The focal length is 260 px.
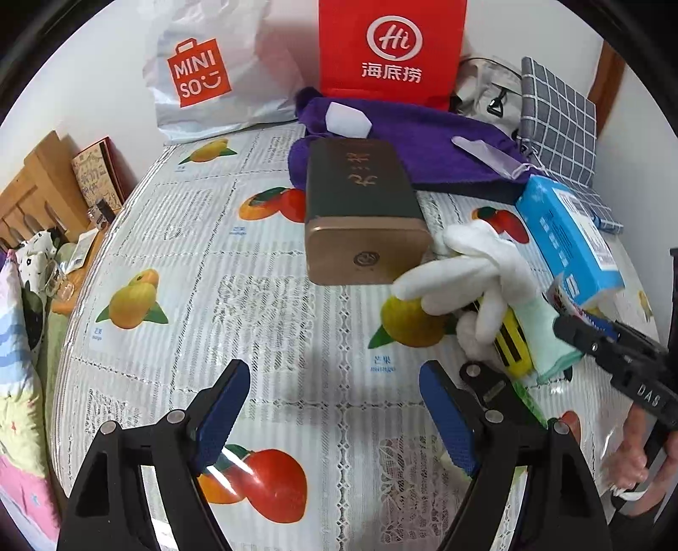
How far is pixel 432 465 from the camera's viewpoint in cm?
13.6

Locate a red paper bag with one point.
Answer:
[390, 51]

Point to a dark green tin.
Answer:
(365, 212)

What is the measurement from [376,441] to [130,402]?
0.186m

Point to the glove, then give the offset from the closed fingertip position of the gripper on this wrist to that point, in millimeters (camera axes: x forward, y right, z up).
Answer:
(466, 263), offset (20, 85, 55)

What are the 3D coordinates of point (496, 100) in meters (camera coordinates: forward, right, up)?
(0.305, 0.296, 0.355)

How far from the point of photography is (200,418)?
68 mm

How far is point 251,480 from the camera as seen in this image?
0.422 ft

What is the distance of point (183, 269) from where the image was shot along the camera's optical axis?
20.6 cm

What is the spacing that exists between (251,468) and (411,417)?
0.109m

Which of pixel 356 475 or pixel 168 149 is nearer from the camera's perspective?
pixel 356 475

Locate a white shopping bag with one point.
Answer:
(199, 72)

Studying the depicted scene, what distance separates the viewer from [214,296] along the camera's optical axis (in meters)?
0.194

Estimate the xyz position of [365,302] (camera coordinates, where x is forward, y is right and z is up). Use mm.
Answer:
(196, 23, -6)

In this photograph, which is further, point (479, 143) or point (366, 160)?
point (479, 143)

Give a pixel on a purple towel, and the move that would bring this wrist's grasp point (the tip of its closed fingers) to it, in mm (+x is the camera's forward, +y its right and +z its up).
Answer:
(424, 144), offset (190, 131, 254)

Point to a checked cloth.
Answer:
[555,115]

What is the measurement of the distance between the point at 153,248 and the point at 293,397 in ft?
0.674

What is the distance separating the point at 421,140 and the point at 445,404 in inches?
14.86

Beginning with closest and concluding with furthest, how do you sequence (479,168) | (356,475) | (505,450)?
(505,450) < (356,475) < (479,168)

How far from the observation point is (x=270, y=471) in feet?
0.436

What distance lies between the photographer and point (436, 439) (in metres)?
0.145

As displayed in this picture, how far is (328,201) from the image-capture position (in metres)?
0.160
